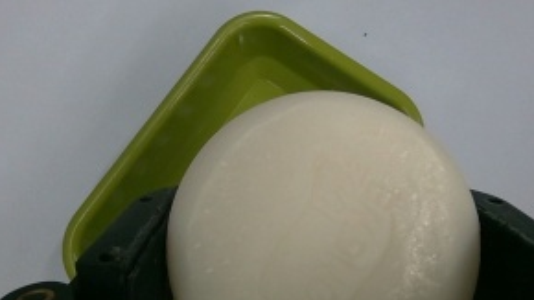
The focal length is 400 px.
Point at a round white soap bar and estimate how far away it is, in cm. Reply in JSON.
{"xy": [325, 238], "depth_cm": 7.4}
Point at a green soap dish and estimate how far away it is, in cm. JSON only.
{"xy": [264, 59], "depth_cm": 17.7}
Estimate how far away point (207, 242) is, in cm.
7.6
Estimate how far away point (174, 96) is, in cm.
15.4
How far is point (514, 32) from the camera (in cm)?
19.9
